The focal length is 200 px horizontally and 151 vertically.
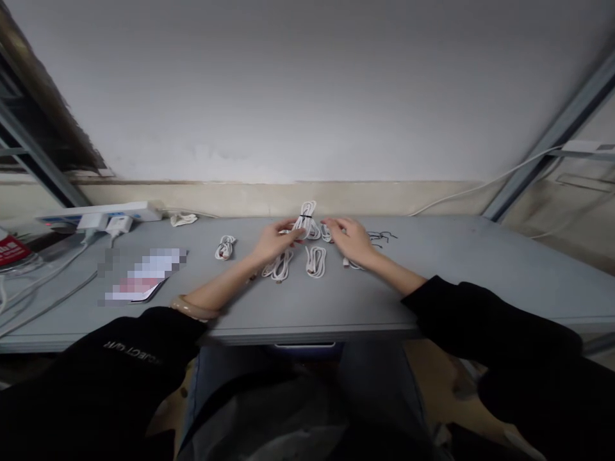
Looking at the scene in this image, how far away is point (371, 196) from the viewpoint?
0.579 m

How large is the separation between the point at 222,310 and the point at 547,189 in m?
0.883

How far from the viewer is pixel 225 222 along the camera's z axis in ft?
1.789

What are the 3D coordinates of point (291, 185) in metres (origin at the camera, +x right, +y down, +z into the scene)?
(-0.041, -0.157, 0.530)

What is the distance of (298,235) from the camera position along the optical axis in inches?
14.28

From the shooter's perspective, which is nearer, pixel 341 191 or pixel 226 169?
pixel 226 169

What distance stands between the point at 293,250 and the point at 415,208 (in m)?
0.429

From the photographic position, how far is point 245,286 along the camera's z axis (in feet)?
1.052

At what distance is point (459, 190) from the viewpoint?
57.5 cm

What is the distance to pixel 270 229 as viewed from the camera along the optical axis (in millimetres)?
338

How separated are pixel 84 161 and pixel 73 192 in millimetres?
106

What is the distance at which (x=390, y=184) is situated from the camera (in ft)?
1.845

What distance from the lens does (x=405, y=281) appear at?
284 millimetres

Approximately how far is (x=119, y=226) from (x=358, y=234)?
21.59 inches

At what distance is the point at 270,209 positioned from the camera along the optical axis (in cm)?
56.7

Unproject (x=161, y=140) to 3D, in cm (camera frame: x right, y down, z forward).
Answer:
(-33.1, -26.9, 44.1)

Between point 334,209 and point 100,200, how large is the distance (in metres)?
0.621

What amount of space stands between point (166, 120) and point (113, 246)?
0.381 metres

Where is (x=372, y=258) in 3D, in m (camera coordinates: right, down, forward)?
(0.096, 0.055, 0.305)
